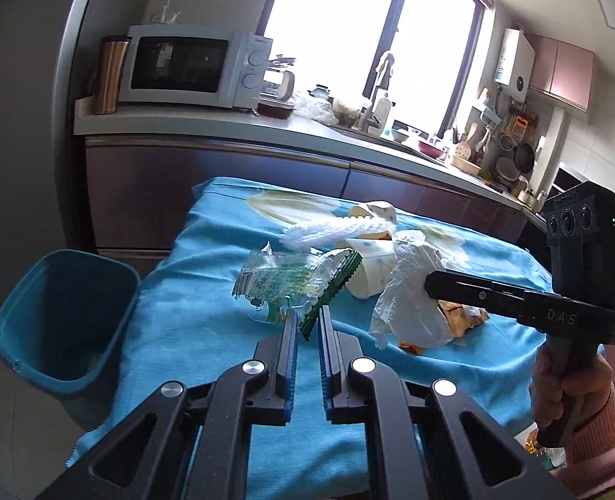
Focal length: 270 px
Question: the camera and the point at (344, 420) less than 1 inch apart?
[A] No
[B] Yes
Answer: [A]

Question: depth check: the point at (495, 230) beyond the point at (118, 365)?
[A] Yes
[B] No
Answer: [A]

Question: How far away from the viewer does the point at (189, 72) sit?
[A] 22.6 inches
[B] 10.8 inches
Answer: [A]

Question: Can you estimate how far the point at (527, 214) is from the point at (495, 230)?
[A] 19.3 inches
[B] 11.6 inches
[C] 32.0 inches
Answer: [B]

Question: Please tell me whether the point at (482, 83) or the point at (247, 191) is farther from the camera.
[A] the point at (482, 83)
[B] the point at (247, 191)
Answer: [A]

